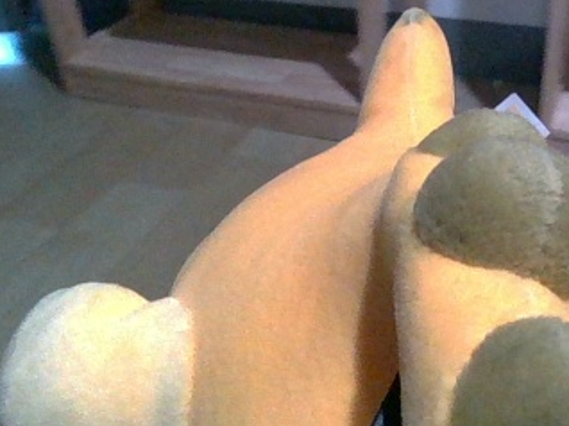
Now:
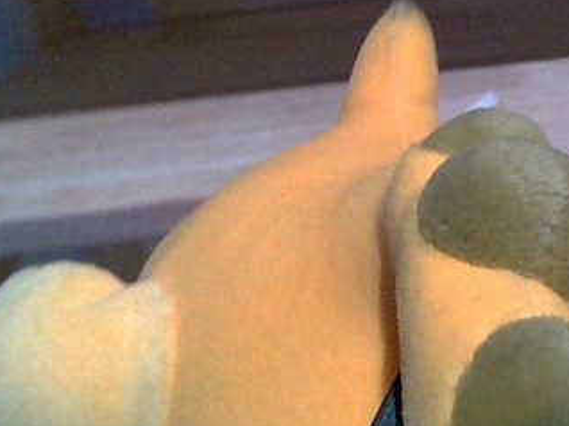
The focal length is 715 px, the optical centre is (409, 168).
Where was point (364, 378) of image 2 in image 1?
moved
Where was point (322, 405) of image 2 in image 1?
moved
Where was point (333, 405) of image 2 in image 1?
moved
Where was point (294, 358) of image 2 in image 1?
moved
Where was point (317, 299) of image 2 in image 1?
moved
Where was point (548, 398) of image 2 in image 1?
on the gripper
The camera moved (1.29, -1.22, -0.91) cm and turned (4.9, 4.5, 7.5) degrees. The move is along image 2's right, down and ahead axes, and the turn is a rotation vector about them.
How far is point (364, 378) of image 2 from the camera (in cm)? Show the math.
Match in image 1: it moved, so can't triangulate
Depth ≈ 9.6 cm
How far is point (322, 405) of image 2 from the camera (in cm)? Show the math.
Match in image 1: it moved, so can't triangulate
Depth ≈ 9.8 cm
